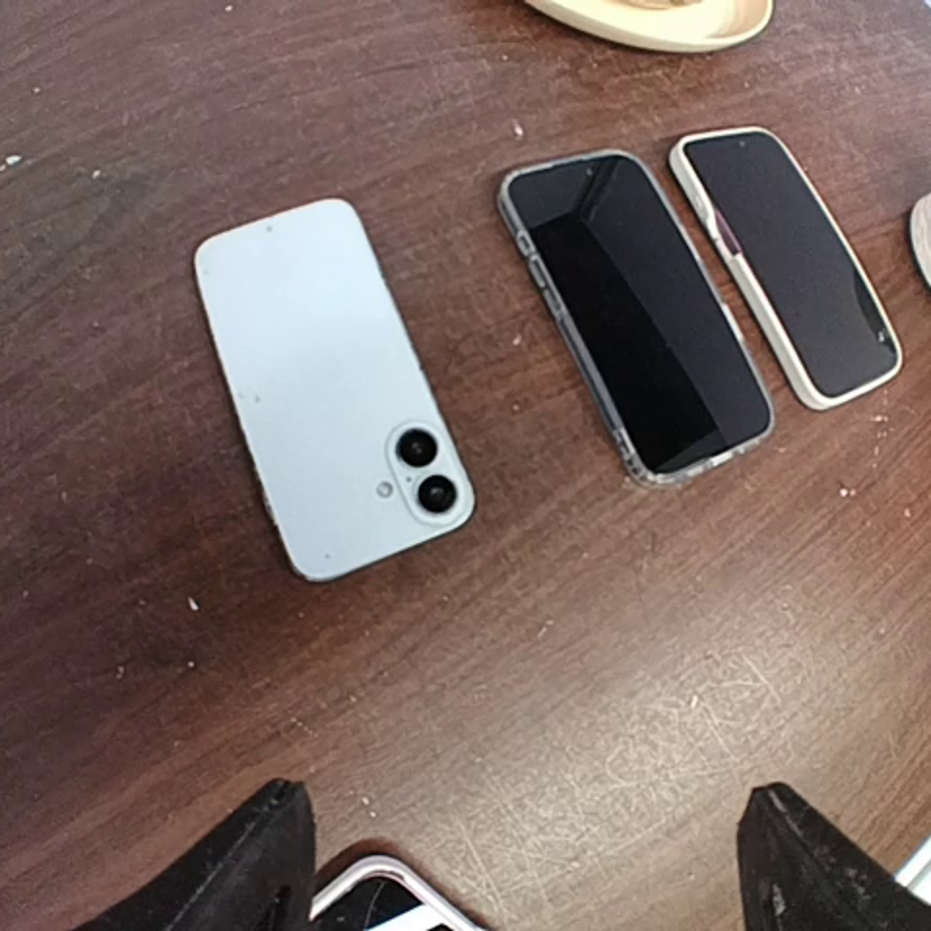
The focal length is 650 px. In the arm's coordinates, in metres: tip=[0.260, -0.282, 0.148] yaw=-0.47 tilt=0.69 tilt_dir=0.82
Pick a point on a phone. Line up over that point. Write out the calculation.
Phone: at (363, 480)
Where the gripper would land: (442, 720)
Error right in the image: about -0.031 m
Error up in the image: about 0.085 m
Image right, in the arm's axes = (cos(yaw), sin(yaw)) = (cos(-0.47), sin(-0.47)) = (0.892, -0.453)
Image up, in the arm's axes = (-sin(yaw), cos(yaw)) = (0.453, 0.892)
Move = error right * image right + error up * image up = -0.031 * (0.892, -0.453) + 0.085 * (0.453, 0.892) = (0.011, 0.090) m
New position = tip + move = (0.260, -0.282) + (0.011, 0.090) = (0.271, -0.192) m
Distance to move = sqrt(0.011^2 + 0.090^2) = 0.091 m
Already lined up (within 0.02 m)? 0.091 >= 0.02, so no
